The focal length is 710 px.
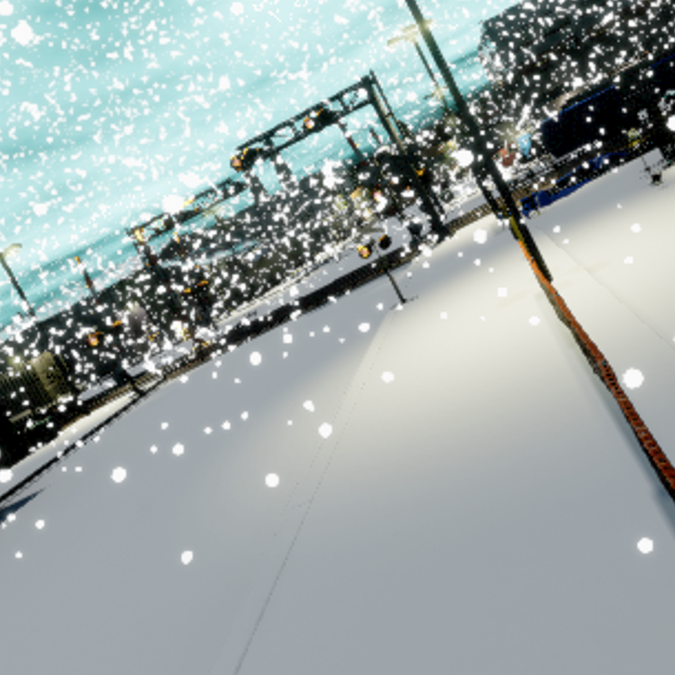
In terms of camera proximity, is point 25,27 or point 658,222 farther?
point 658,222

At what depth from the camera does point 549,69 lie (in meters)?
69.3

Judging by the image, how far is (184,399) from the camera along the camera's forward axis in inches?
1138

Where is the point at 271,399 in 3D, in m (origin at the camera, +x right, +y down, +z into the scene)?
(-1.69, 1.54, 19.73)

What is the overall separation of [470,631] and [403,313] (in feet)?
49.4

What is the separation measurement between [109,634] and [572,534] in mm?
6782

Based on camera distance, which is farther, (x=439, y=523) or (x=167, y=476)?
(x=167, y=476)

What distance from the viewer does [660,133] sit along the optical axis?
2130 cm

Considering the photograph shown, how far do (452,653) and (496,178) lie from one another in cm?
1074

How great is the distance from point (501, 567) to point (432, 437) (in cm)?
373

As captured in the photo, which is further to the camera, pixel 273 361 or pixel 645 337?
pixel 273 361

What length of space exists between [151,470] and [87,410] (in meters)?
23.4

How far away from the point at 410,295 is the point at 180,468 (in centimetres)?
913

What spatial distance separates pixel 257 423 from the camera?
1764 centimetres

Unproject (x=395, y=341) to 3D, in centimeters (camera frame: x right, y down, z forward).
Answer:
(144, 2, 1700)

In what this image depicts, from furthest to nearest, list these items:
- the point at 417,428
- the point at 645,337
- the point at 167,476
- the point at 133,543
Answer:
1. the point at 167,476
2. the point at 133,543
3. the point at 417,428
4. the point at 645,337

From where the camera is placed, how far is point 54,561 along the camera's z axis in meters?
15.3

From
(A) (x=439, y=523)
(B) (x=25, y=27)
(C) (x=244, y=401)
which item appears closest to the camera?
(B) (x=25, y=27)

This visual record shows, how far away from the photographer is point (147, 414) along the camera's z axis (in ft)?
99.2

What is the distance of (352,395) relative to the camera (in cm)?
1408

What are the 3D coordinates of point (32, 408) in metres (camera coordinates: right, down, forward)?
(-16.70, 3.57, 42.02)

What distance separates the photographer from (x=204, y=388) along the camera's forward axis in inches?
1143

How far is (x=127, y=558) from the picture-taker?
1287 cm
